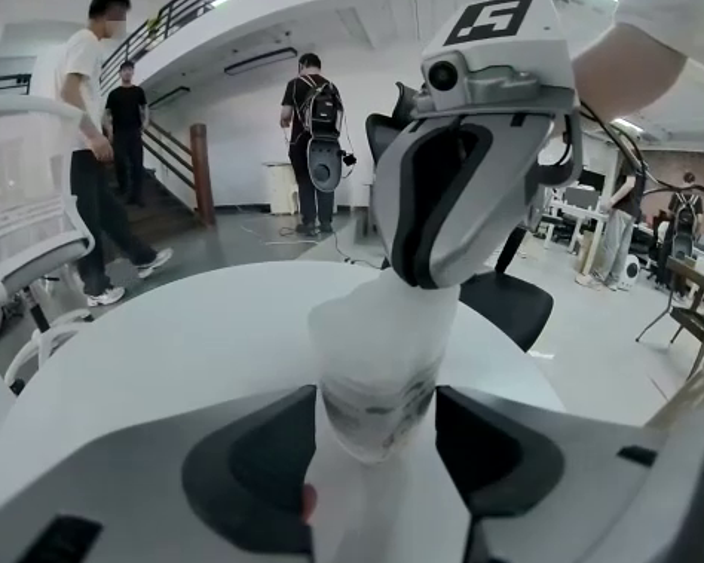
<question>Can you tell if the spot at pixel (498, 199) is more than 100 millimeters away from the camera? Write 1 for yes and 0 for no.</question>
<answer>0</answer>
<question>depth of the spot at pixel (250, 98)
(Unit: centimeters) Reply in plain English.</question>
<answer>Along the camera's viewing axis, the spot at pixel (250, 98) is 297.0 centimeters out.</answer>
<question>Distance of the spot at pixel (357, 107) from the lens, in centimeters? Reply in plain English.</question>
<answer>The z-distance from the camera to the spot at pixel (357, 107) is 281.6 centimeters.</answer>
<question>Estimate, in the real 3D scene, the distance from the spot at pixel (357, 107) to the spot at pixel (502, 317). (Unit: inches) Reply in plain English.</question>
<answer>Measured in 3D, the distance from the spot at pixel (357, 107) to the spot at pixel (502, 317) is 138.3 inches.</answer>
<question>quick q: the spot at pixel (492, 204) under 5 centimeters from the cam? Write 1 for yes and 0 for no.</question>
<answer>0</answer>
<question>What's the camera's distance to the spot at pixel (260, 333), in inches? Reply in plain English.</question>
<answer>The depth of the spot at pixel (260, 333) is 9.3 inches.</answer>
